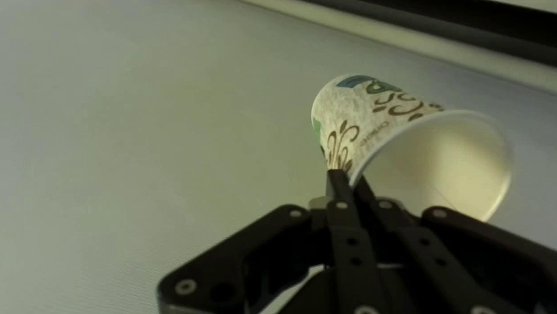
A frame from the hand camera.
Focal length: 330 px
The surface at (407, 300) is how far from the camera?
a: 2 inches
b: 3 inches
b: 3 inches
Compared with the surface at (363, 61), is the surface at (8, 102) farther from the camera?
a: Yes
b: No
a: Yes
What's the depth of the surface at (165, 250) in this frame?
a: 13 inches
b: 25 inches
a: 13 inches
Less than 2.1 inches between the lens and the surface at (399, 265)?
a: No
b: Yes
a: No
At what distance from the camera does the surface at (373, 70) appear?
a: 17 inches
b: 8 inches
a: 17 inches
